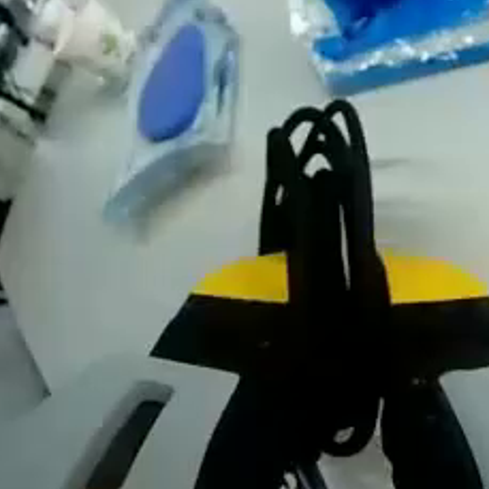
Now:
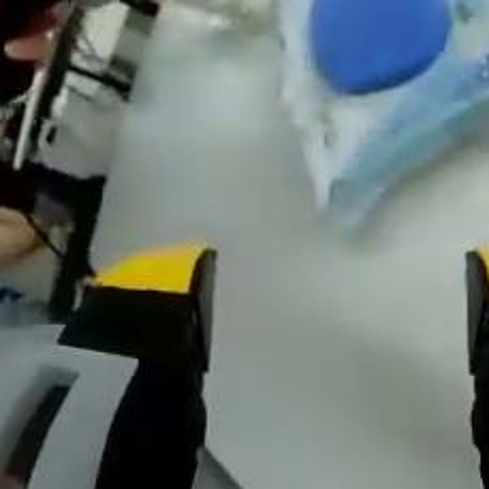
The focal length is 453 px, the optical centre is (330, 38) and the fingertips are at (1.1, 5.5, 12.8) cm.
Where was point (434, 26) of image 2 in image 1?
[193, 103]
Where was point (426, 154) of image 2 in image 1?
[162, 180]
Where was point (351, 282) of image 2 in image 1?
[129, 260]
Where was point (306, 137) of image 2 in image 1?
[120, 166]
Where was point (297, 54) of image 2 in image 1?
[132, 110]
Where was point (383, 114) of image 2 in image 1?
[155, 155]
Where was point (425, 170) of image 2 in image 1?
[172, 191]
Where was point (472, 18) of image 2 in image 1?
[206, 102]
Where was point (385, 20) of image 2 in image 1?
[175, 94]
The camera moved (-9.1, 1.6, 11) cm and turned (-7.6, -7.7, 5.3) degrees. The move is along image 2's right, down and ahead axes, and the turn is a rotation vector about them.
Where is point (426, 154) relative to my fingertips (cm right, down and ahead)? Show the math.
Same point in image 1: (162, 180)
Lens distortion: too large to triangulate
Depth ~ 15.2 cm
Right of the camera ~ 3.3 cm
Down from the camera ~ 4.1 cm
Offset = (right, down, depth) - fingertips = (3.3, 4.1, 15.2) - (1.1, 5.5, 12.8) = (2.2, -1.4, 2.4) cm
Is that point where the fingertips would close? no
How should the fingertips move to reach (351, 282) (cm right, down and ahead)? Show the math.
Same point in image 1: (129, 260)
Lens distortion: too large to triangulate
Depth ~ 17.1 cm
Right of the camera ~ 0.9 cm
Down from the camera ~ 10.3 cm
Offset = (right, down, depth) - fingertips = (0.9, 10.3, 17.1) - (1.1, 5.5, 12.8) = (-0.2, 4.8, 4.3) cm
Is that point where the fingertips would close? no
